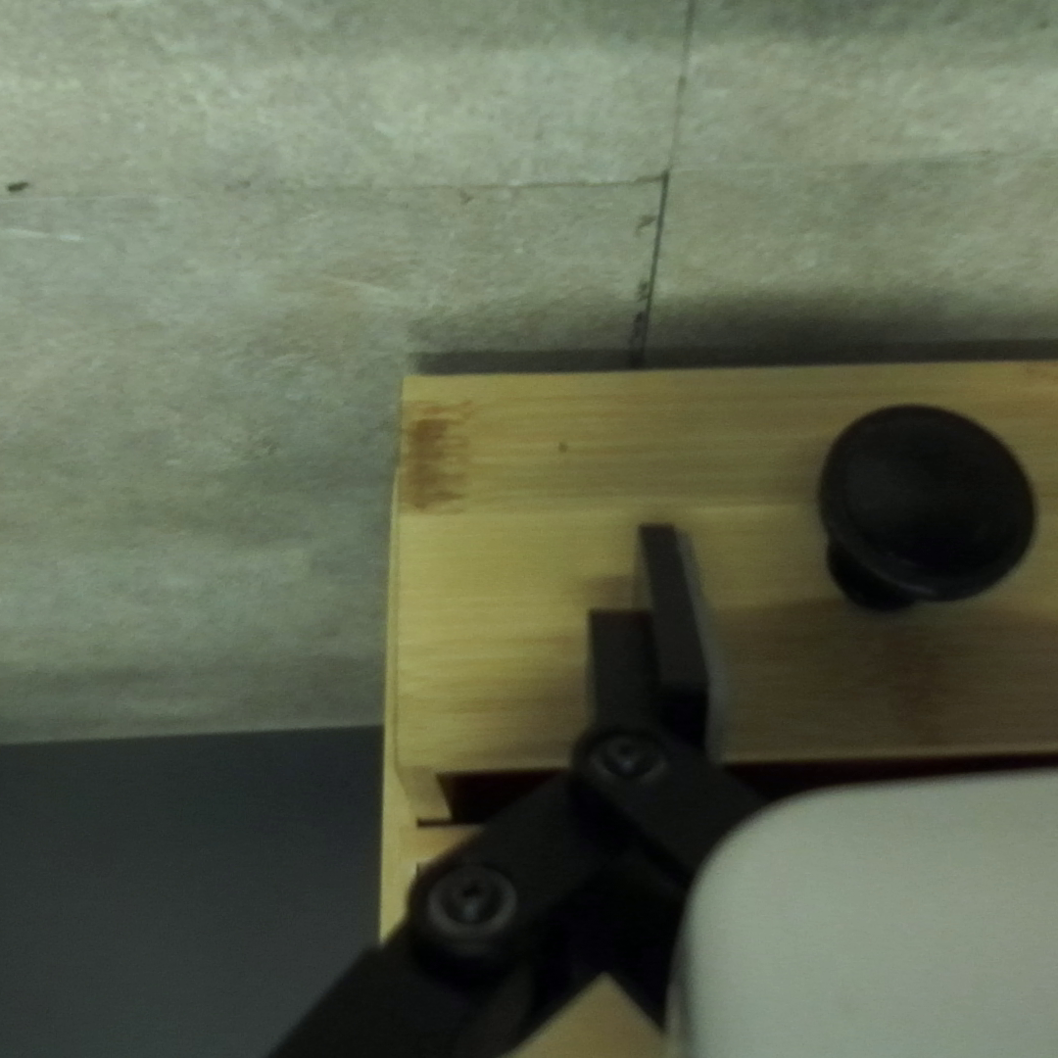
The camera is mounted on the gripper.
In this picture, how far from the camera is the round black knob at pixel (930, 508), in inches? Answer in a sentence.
The range from the camera to the round black knob at pixel (930, 508) is 6.2 in.

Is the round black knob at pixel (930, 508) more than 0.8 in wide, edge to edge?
Yes

